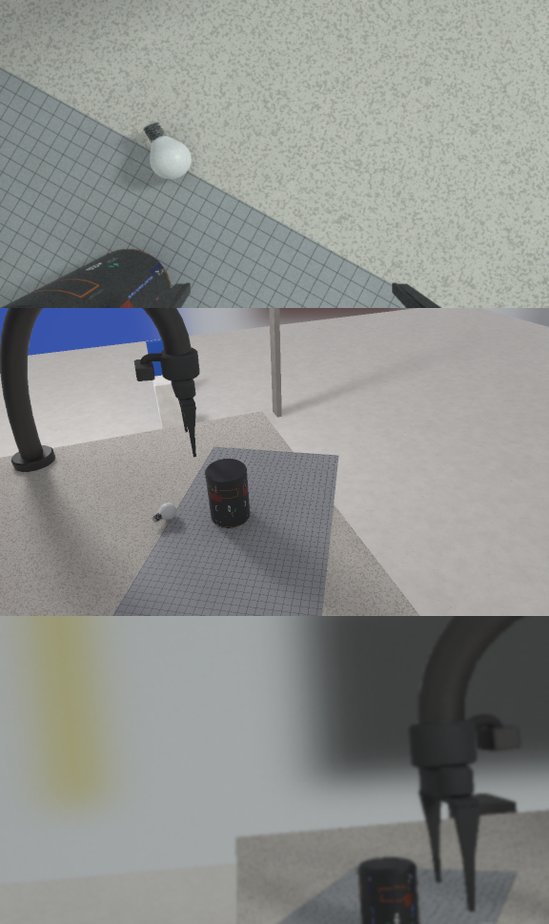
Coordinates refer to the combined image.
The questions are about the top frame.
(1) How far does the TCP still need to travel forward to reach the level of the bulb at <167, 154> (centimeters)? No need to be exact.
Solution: 7cm from the fingertips.
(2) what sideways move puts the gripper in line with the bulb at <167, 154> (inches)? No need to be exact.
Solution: Around 4in left.
